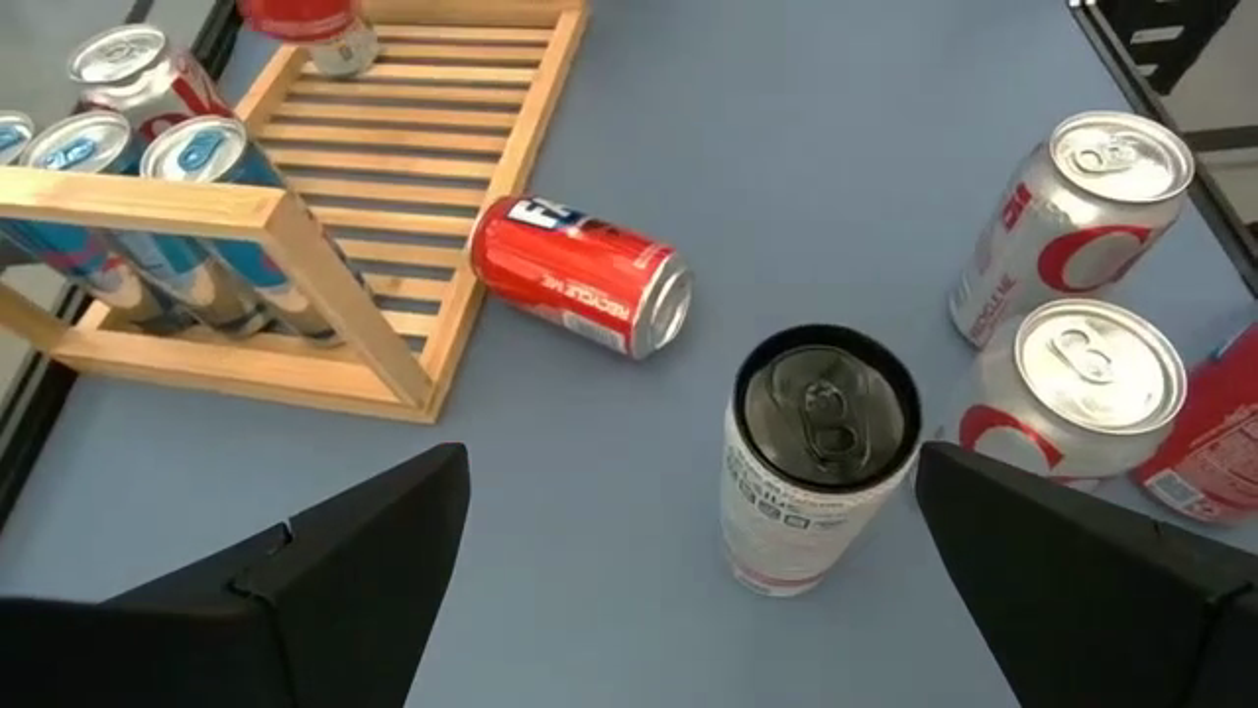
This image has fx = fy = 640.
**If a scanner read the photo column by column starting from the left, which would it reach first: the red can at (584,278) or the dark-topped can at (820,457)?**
The red can.

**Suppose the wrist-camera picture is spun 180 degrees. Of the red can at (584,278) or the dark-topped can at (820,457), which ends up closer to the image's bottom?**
The red can.

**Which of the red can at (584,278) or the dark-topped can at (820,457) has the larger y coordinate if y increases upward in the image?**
The red can.

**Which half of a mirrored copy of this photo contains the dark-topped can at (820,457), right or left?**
Left.

